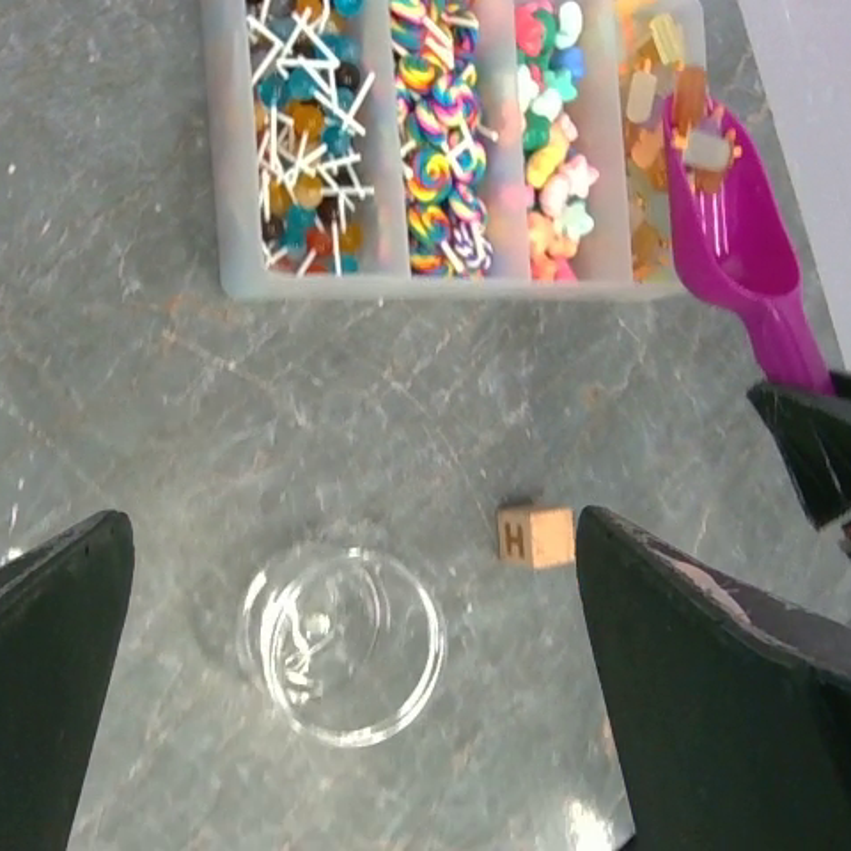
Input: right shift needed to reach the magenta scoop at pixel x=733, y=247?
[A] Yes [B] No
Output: [A] Yes
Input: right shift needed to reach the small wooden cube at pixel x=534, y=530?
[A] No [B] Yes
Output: [B] Yes
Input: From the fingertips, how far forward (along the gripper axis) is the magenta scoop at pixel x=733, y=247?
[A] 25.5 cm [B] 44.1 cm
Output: [A] 25.5 cm
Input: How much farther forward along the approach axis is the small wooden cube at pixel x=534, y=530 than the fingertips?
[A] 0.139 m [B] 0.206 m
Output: [A] 0.139 m
